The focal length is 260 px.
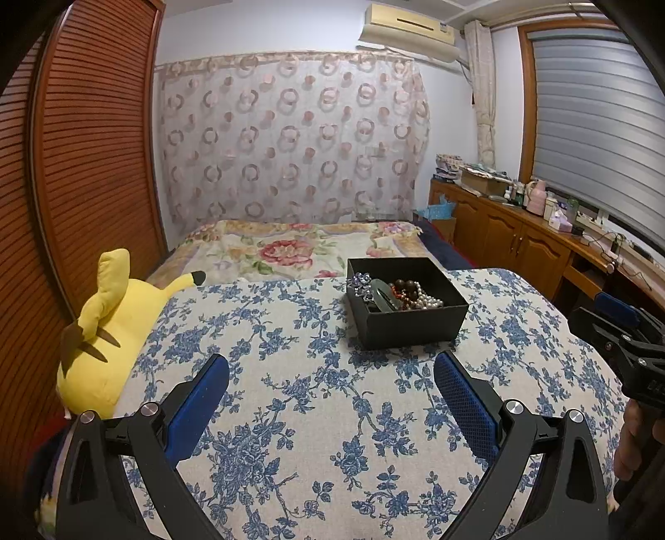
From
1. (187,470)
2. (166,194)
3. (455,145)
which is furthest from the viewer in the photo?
(455,145)

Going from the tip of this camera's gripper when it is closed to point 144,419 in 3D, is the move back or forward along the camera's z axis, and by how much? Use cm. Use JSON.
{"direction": "back", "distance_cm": 7.6}

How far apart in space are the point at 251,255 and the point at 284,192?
1075 mm

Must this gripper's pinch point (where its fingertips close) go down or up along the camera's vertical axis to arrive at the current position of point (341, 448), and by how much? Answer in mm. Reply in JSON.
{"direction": "down", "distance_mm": 107}

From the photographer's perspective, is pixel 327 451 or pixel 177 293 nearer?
pixel 327 451

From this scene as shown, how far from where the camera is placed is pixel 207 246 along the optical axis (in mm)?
1129

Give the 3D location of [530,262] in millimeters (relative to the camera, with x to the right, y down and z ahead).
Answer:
(1155, -120, 1163)

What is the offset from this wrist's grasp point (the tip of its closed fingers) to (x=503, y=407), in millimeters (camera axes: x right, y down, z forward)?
(57, 7, -67)

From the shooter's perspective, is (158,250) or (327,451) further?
(158,250)

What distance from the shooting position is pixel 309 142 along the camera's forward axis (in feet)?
5.991

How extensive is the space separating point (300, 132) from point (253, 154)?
0.415 m

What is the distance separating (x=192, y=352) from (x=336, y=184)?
78.73 inches

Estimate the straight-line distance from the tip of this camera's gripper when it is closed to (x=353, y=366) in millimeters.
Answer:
150

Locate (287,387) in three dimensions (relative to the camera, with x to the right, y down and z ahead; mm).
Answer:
(-45, 106, 241)

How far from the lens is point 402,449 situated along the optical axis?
0.182m

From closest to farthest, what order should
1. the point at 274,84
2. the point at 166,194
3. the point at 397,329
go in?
1. the point at 397,329
2. the point at 274,84
3. the point at 166,194

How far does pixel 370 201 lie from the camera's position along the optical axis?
2.150 metres

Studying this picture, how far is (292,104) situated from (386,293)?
6.450ft

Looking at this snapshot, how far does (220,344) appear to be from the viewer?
286mm

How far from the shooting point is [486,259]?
1558mm

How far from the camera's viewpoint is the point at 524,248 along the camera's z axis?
119.9 centimetres

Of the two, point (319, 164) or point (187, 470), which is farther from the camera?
point (319, 164)

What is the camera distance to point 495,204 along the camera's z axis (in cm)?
140.4

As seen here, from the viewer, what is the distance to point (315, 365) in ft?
0.879

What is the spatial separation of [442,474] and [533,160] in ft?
7.250

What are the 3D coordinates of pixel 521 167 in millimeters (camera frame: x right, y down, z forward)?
(1479, -901, 1441)

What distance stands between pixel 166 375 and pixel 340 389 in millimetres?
198
